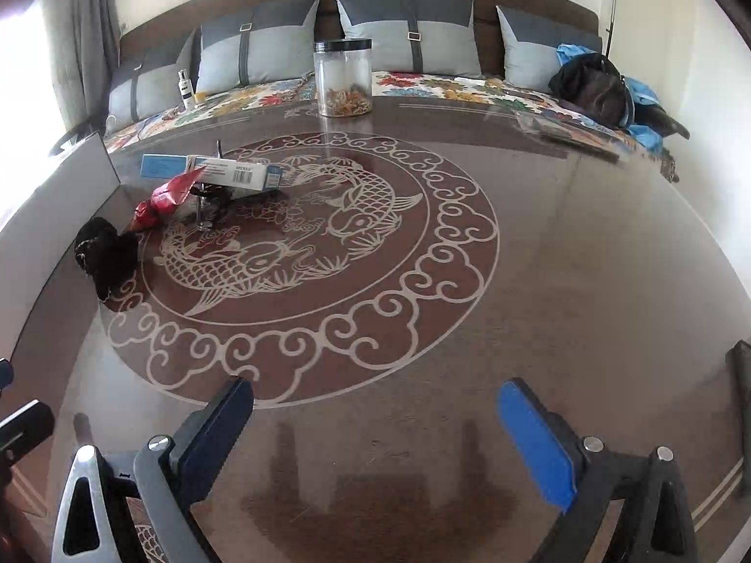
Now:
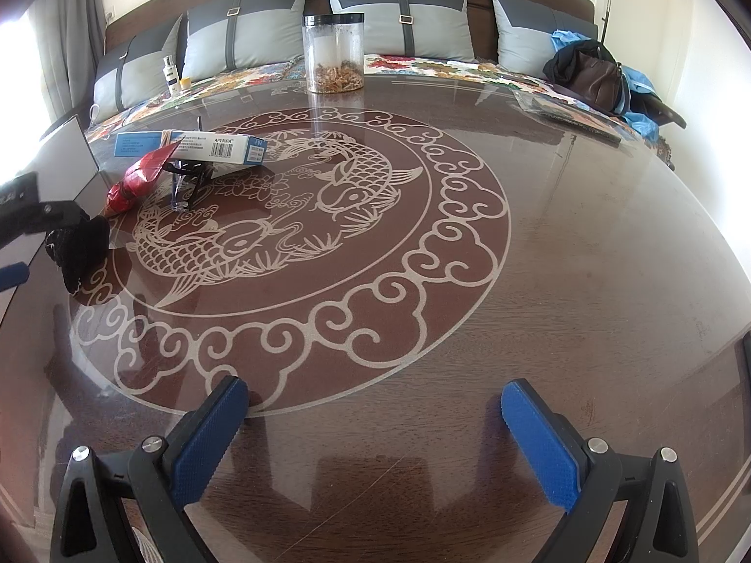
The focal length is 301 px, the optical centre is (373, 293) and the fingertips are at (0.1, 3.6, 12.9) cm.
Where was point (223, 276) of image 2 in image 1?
[246, 291]
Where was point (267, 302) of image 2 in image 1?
[284, 314]
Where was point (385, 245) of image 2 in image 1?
[386, 266]
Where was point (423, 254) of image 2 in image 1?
[418, 275]
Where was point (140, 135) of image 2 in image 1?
[166, 158]
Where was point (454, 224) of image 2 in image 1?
[447, 247]
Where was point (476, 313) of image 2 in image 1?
[461, 325]
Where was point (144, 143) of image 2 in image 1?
[170, 166]
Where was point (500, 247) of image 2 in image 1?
[488, 268]
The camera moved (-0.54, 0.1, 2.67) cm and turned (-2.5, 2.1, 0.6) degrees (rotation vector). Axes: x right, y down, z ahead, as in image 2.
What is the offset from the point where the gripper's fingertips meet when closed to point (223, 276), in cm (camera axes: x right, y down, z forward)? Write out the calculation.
Same point in image 1: (246, 291)
Lens distortion: too large to triangulate
Estimated depth ≈ 14.9 cm
Right of the camera ≈ -8.2 cm
Down from the camera ≈ -0.9 cm
From the fingertips = (right, down, depth) - fingertips = (-8.2, -0.9, 14.9) - (0.1, 3.6, 12.9) = (-8.3, -4.5, 2.0) cm
If I closed now, would that point be between the fingertips? no
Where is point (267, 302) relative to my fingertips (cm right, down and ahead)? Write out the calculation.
Same point in image 1: (284, 314)
Lens distortion: small
Corrected for the turn = (284, 314) rotated by (2.5, -2.1, -0.6) degrees = (272, 302)
Parallax in x = 272 - 267 = 5 px, too small to triangulate
Estimated depth ≈ 13.9 cm
Right of the camera ≈ -5.1 cm
Down from the camera ≈ 0.4 cm
From the fingertips = (right, down, depth) - fingertips = (-5.1, 0.4, 13.9) - (0.1, 3.6, 12.9) = (-5.2, -3.2, 1.0) cm
If I closed now, would that point be between the fingertips? no
